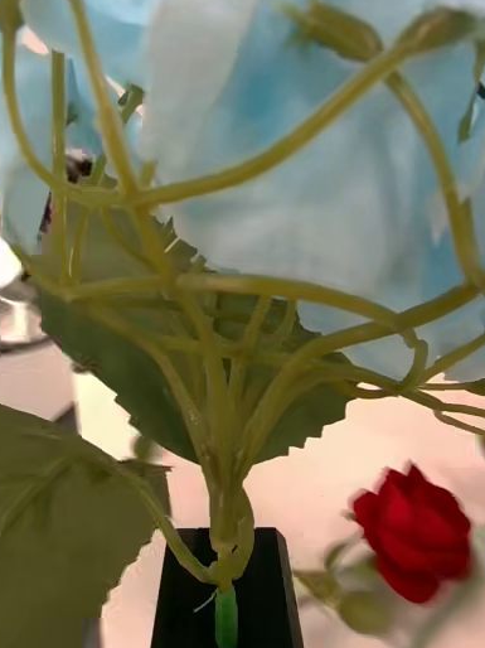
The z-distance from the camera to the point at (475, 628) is 375 millimetres.
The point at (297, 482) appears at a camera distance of 555 millimetres.
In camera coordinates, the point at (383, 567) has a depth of 397 millimetres.
